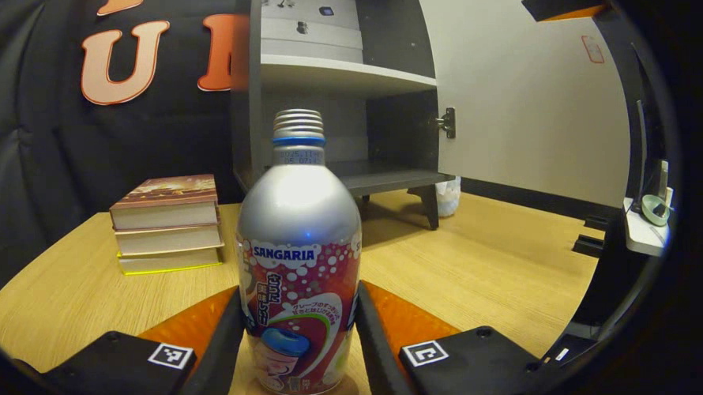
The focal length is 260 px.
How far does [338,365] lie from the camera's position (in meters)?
0.124

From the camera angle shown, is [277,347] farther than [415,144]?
No

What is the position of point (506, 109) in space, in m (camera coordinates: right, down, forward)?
(0.256, -0.145, 0.328)

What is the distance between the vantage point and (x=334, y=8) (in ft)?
1.822

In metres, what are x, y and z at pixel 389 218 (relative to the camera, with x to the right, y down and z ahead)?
(0.092, 0.057, 0.606)

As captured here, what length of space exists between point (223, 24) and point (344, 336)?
0.874m

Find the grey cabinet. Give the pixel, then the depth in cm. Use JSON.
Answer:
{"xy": [346, 74], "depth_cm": 35.6}

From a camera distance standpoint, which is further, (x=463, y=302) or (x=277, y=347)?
(x=463, y=302)

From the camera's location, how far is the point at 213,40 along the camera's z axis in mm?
538

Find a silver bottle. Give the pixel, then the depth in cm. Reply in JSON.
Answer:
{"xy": [298, 233], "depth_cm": 9.7}

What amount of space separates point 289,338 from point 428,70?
1.794ft

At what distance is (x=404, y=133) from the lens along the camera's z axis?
0.553m

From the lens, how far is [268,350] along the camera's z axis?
0.106 meters

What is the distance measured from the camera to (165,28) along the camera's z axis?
1.467 ft

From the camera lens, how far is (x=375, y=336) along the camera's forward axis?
0.092m

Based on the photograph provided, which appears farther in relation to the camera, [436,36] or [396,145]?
[396,145]

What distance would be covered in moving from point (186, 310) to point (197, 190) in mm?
348

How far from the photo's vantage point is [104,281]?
23.3 centimetres

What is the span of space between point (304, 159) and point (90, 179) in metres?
0.868
